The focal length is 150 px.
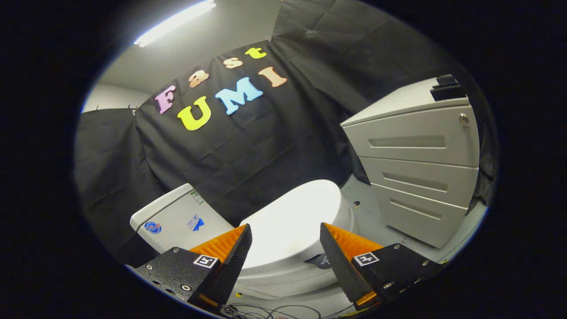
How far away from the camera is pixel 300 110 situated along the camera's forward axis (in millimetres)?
1147

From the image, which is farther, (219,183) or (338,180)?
(338,180)

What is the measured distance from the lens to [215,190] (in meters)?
1.014

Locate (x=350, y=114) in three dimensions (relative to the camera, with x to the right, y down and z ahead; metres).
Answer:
(0.475, -0.444, 0.982)

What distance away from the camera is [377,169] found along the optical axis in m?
0.399

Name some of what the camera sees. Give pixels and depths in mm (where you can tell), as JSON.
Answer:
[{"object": "bowl", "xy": [283, 281]}, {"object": "white tank", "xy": [177, 217], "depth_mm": 341}, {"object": "grey drawer cabinet", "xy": [417, 154]}]

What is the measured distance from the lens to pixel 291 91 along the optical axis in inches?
44.43

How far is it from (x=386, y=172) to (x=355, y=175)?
2.759ft

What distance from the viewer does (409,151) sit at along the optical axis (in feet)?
0.778

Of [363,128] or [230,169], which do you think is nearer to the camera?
[363,128]

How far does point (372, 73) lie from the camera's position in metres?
0.610

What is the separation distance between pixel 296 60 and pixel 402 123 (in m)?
1.232

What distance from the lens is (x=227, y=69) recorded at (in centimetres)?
105.6

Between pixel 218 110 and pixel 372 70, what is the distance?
120.4cm

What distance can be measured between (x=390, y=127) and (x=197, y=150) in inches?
47.47

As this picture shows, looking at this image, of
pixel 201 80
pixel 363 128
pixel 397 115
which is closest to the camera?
pixel 397 115

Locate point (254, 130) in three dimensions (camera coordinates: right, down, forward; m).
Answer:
(-0.272, -0.314, 1.088)

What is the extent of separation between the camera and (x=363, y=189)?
0.910 metres
